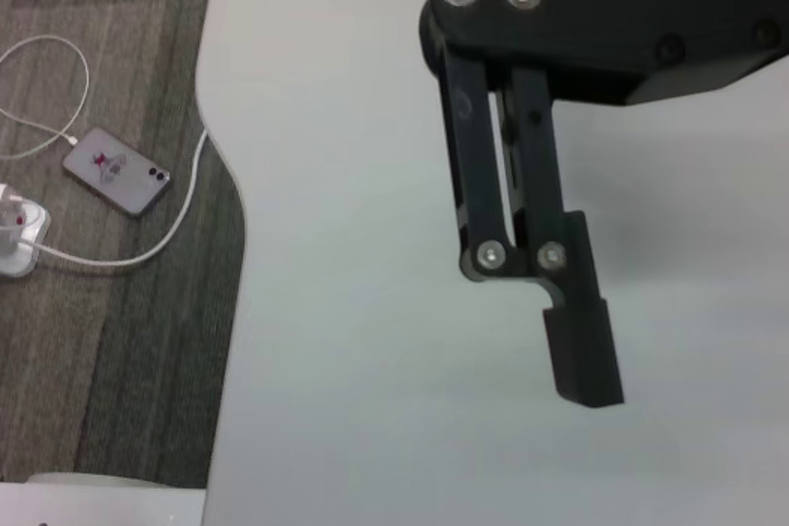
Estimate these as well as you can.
Operator: Would you say the phone seen at (104, 162) is wider than 4 centimetres? Reply YES or NO.
Robot: YES
